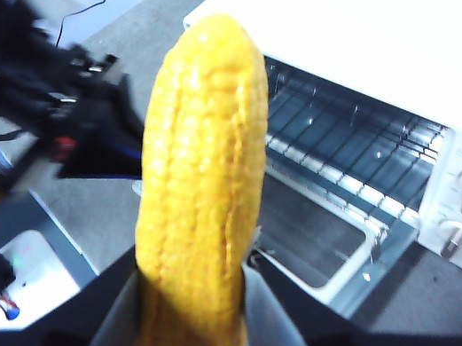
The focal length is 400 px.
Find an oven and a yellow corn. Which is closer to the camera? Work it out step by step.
Oven: pixel (364, 38), depth ≈ 36.1 cm
Yellow corn: pixel (204, 162), depth ≈ 10.1 cm
Compare the depths: 10.1 < 36.1
Answer: yellow corn
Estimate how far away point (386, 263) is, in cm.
41.5
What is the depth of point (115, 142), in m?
0.285
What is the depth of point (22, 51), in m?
0.251
